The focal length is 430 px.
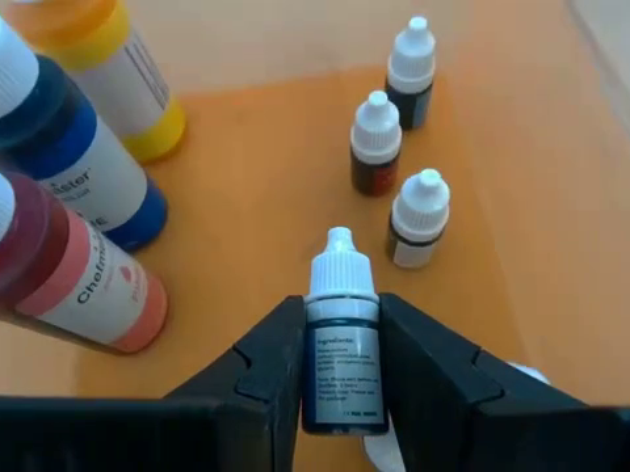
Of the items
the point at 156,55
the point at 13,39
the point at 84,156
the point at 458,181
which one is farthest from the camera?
the point at 156,55

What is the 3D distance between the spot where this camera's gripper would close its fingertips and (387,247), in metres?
0.06

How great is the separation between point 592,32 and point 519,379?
21.4cm

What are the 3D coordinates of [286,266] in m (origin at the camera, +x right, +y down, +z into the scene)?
(-0.012, 0.012, 0.169)

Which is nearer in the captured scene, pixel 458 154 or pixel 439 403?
pixel 439 403

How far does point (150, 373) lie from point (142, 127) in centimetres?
9.9

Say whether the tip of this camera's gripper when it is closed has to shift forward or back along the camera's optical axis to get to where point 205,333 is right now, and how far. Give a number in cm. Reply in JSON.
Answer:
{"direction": "forward", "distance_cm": 4.9}

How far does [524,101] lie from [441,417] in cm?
17.5

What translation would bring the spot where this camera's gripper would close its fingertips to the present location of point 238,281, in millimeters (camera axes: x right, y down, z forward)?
(-34, -2, 58)

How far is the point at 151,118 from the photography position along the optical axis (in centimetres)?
17.3

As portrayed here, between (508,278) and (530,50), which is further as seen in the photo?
(530,50)

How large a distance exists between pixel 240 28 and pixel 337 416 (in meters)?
0.21

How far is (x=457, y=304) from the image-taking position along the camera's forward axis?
0.520ft

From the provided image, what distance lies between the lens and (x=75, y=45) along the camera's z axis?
13.3 centimetres

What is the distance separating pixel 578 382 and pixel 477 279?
0.04m

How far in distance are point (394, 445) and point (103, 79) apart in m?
0.15

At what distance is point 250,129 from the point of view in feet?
0.66

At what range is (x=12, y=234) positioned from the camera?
0.289 ft

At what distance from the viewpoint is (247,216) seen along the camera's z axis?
18.0 centimetres

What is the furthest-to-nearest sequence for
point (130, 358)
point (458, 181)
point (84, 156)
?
point (458, 181)
point (130, 358)
point (84, 156)

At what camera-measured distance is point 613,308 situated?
155 millimetres

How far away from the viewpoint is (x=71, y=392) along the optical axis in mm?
153

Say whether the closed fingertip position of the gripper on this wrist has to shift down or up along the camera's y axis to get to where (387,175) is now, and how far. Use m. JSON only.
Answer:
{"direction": "up", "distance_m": 0.044}

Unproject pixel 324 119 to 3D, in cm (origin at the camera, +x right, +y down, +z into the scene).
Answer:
(0.4, -5.4, 19.9)

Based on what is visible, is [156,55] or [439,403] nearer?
[439,403]

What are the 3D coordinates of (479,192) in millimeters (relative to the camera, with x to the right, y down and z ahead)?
(67, -18, 178)

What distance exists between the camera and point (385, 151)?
0.504 feet
